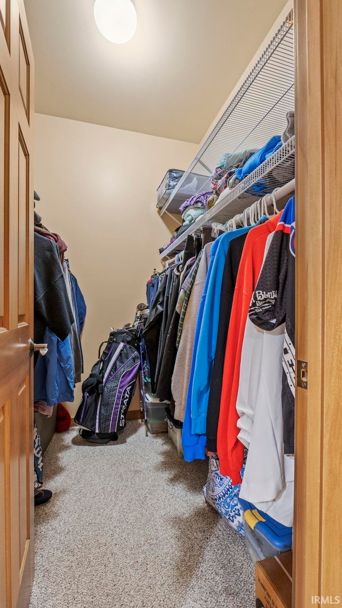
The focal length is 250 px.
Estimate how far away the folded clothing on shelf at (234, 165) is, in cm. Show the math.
Endpoints: (256, 149), (216, 198)
Actual span ≈ 35.2 cm
Apparent span = √((256 - 216)² + (198 - 149)²) = 63 px
Depth = focal length · actual span / apparent span = 250 · 35.2 / 63 = 139.7 cm
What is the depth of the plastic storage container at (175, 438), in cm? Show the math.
Endpoints: (167, 419), (182, 457)
Actual span ≈ 29.3 cm
Apparent span = √((182 - 167)² + (457 - 419)²) = 41 px
Depth = focal length · actual span / apparent span = 250 · 29.3 / 41 = 178.7 cm
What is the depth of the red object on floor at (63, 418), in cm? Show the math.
Endpoints: (61, 403), (58, 433)
Actual span ≈ 25.9 cm
Apparent span = √((61 - 58)² + (433 - 403)²) = 30 px
Depth = focal length · actual span / apparent span = 250 · 25.9 / 30 = 215.8 cm
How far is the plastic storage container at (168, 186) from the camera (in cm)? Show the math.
Endpoints: (179, 169), (156, 207)
Actual span ≈ 40.5 cm
Apparent span = √((179 - 156)² + (207 - 169)²) = 44 px
Depth = focal length · actual span / apparent span = 250 · 40.5 / 44 = 230.1 cm
